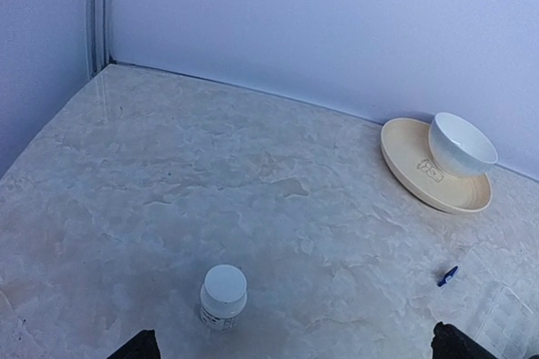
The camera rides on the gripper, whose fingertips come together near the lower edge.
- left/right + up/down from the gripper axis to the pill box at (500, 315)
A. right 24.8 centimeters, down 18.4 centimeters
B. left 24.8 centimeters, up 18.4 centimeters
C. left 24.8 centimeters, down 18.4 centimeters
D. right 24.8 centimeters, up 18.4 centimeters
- A
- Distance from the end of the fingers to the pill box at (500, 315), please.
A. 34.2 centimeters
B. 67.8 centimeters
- A
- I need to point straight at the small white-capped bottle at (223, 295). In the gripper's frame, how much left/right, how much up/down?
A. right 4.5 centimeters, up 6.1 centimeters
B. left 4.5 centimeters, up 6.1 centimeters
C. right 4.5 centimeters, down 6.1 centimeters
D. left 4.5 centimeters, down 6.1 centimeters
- D
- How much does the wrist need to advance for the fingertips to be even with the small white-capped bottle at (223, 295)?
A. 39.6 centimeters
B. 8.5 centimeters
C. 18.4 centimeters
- B
